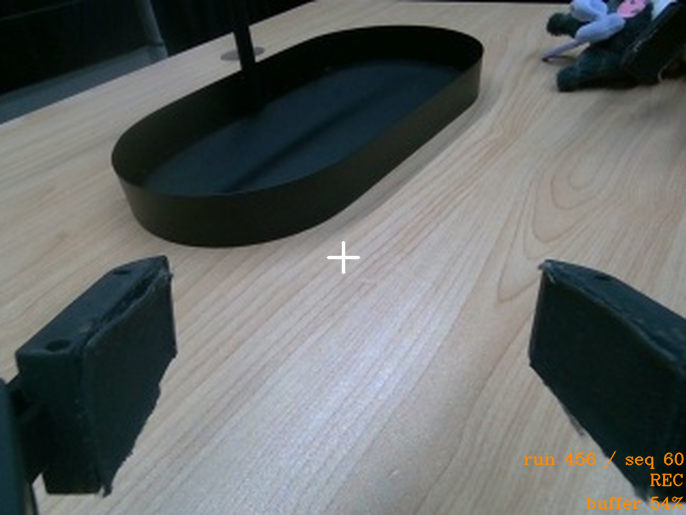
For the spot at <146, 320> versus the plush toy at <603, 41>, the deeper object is the plush toy at <603, 41>.
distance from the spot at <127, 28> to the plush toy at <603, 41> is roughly 153.0 centimeters
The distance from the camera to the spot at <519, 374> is 16.5 centimeters.
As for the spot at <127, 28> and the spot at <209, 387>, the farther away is the spot at <127, 28>.
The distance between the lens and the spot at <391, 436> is 15.0 centimeters.
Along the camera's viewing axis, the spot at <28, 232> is 25.8 centimeters out.
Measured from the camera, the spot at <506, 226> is 23.0 centimeters away.
